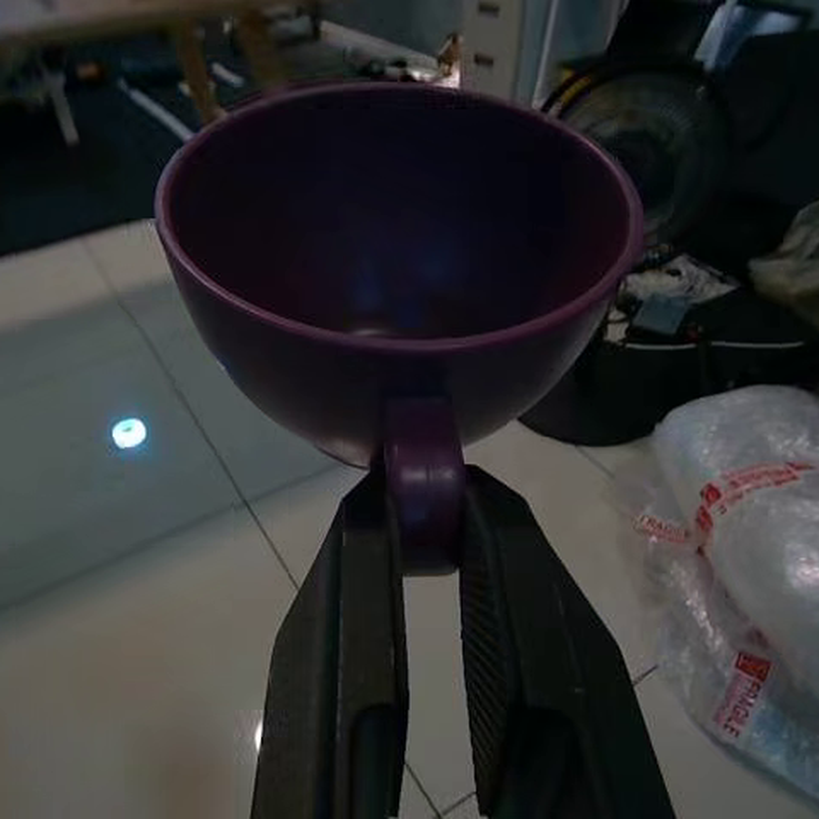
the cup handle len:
2.5 cm
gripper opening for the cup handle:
1.0 cm
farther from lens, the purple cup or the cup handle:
the purple cup
